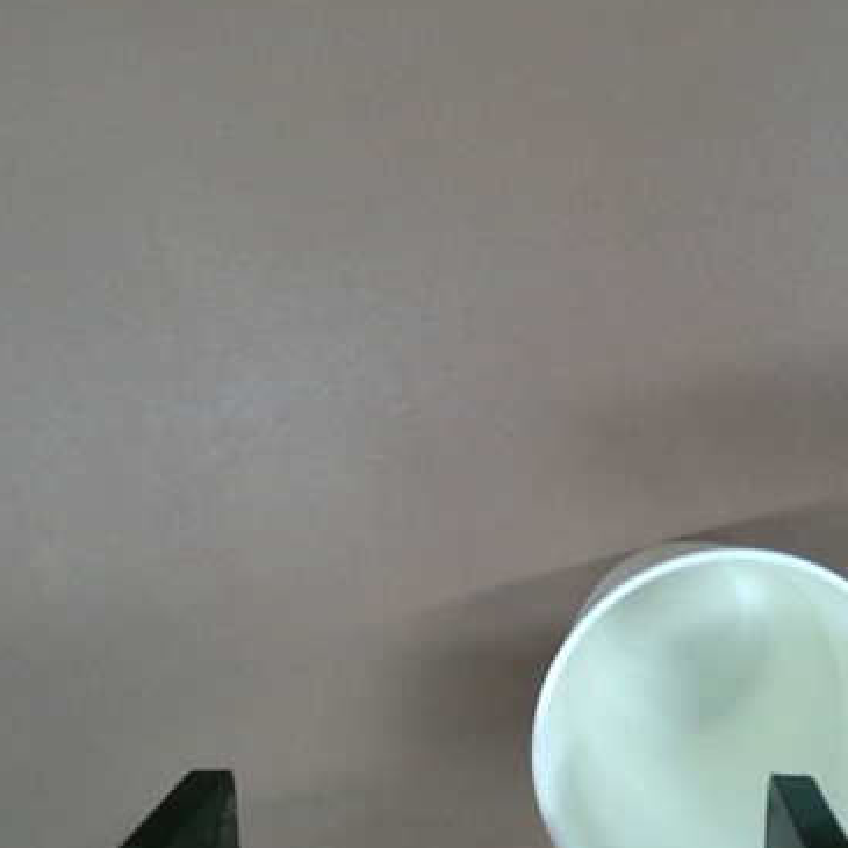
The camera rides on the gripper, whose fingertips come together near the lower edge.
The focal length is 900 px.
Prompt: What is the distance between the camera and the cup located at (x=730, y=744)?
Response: About 245 mm from the camera.

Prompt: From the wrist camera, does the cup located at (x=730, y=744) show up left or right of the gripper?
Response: I'd say right.

